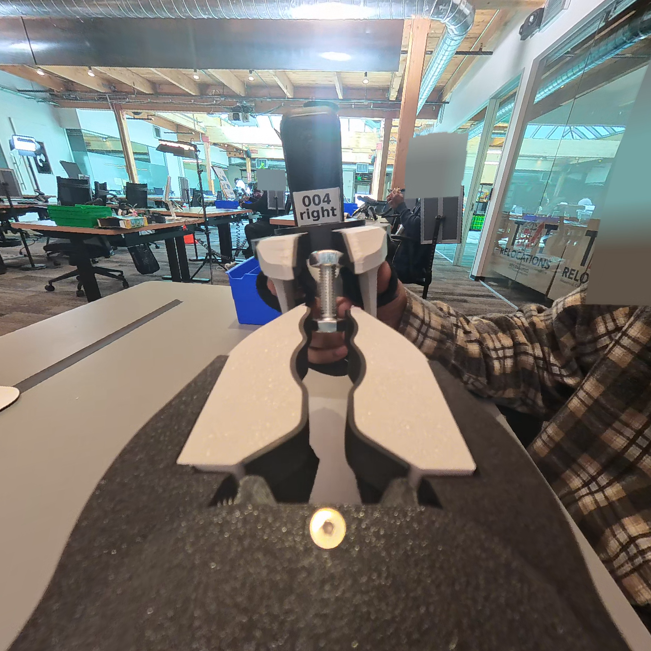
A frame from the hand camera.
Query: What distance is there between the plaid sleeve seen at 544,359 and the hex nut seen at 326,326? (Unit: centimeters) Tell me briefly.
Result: Best guess: 35cm.
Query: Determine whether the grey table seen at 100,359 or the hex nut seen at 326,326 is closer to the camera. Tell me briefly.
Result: The hex nut is nearer the lens.
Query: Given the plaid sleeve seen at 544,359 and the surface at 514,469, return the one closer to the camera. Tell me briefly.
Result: The surface at 514,469 is the nearer one.
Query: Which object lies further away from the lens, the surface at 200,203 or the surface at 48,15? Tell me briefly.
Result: The surface at 200,203 sits farther back.
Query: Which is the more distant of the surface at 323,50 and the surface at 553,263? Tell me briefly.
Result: The more distant is the surface at 323,50.
